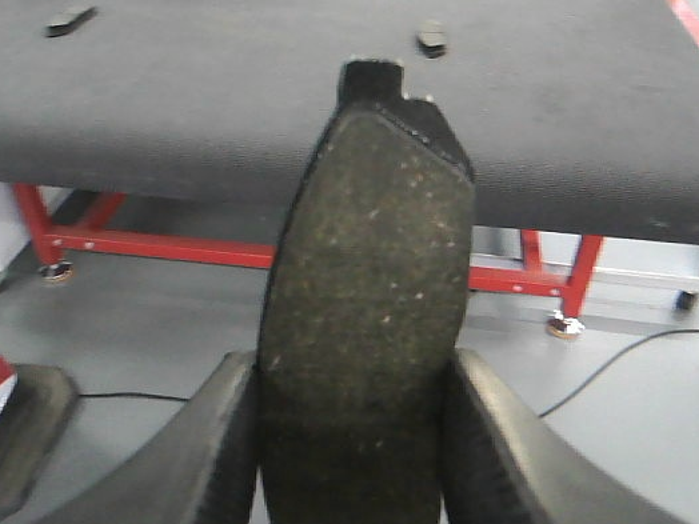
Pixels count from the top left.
**Camera distance of the surface at [88, 151] in inches?**
28.5

**Quick one: depth of the surface at [216, 6] in inches?**
39.5

**Range to the surface at [620, 455] in inches?**
51.5

**Report the depth value at the surface at [371, 79]. (in inches)**
4.3

**The surface at [64, 223] or the surface at [642, 484], farther from camera?**
surface at [64, 223]

**What's the depth to the surface at [652, 519] in inches?**
2.9

